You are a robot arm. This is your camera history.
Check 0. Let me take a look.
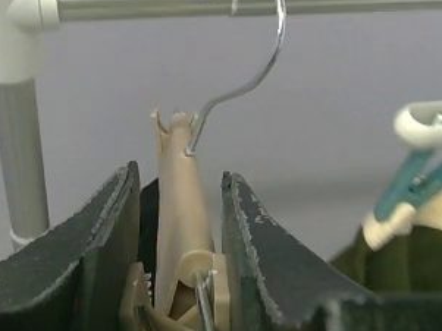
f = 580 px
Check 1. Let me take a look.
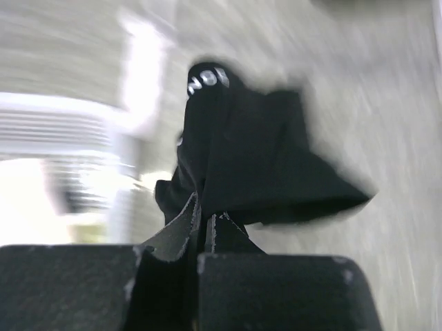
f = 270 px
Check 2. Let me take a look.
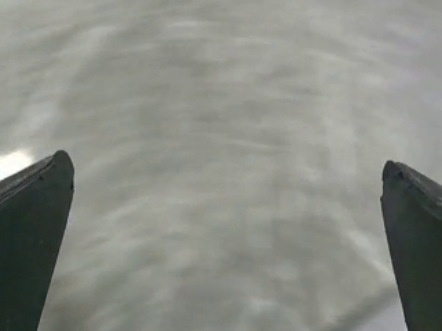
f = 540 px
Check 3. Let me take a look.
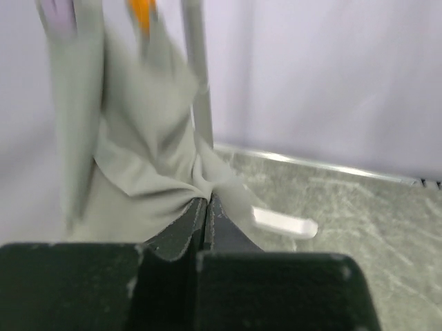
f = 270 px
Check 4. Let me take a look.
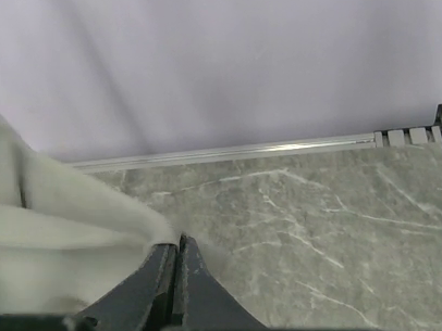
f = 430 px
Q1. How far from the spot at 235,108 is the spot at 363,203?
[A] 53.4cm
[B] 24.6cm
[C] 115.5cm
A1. B

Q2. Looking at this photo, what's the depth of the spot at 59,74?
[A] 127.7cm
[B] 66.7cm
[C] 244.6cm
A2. B

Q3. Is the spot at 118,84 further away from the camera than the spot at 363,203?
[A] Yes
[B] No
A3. A

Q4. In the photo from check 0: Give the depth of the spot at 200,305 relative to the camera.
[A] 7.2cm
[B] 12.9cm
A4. B

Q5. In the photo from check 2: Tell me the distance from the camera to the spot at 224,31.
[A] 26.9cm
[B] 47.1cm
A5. B

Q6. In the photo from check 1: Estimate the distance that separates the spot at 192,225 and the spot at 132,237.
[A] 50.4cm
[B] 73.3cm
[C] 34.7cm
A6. C

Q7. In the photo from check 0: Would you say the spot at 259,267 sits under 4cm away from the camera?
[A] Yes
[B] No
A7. B

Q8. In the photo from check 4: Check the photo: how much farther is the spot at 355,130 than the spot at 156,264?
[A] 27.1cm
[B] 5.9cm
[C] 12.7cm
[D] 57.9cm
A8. D

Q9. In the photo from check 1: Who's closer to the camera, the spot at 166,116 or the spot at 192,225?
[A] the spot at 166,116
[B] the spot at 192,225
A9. B

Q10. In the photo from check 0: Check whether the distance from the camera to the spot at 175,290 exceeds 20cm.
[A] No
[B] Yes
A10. A

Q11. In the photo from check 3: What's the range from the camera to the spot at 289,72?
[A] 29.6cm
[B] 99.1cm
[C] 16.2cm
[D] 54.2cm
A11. D

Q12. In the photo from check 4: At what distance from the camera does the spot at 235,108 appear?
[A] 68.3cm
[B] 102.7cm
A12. A

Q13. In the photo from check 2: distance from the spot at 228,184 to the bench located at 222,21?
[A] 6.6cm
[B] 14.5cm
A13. B

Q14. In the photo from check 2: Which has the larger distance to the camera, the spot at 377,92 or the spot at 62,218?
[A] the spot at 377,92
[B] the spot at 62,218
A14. A

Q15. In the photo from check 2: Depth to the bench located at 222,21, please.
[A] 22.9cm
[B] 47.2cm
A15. B

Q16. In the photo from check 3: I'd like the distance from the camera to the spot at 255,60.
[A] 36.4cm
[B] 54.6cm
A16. B

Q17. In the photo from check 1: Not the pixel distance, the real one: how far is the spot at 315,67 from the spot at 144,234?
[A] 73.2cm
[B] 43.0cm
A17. B

